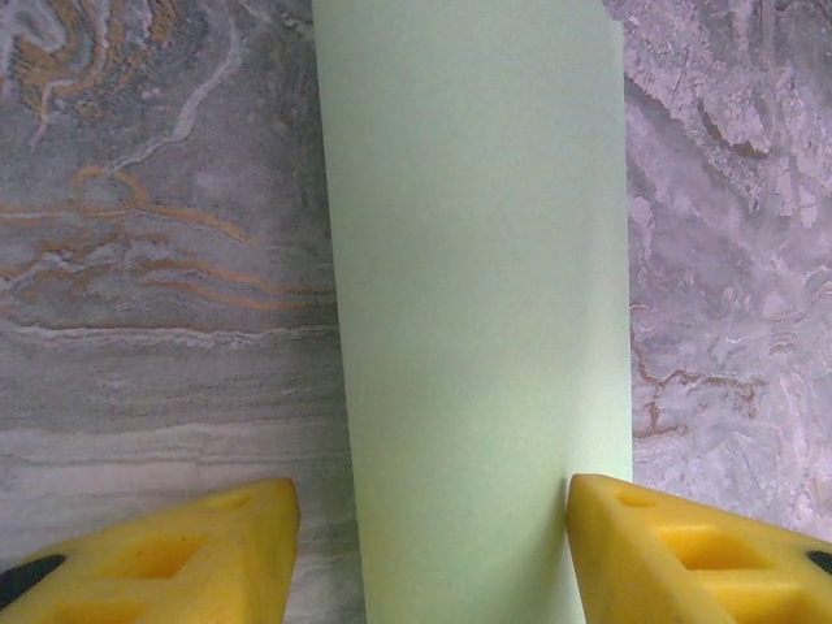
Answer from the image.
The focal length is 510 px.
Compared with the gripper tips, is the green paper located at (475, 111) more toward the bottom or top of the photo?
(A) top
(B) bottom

A

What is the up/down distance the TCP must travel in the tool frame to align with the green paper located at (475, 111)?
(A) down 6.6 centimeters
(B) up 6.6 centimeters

B

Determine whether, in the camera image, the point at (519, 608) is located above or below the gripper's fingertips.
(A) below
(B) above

A

